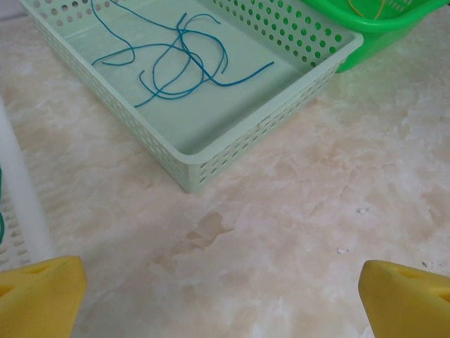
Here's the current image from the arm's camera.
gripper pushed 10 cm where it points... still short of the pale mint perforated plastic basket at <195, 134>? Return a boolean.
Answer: True
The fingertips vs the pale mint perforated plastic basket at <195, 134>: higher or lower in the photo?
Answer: Lower
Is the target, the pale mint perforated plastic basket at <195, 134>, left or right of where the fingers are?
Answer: Left
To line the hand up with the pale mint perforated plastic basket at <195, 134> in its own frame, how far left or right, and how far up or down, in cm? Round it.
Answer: Left: 3 cm, then down: 3 cm
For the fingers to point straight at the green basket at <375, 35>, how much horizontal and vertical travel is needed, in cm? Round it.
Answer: Right: 17 cm, then up: 7 cm
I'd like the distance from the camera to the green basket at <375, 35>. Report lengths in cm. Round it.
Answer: Around 30 cm
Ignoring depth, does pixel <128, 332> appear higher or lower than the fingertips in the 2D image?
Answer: Lower
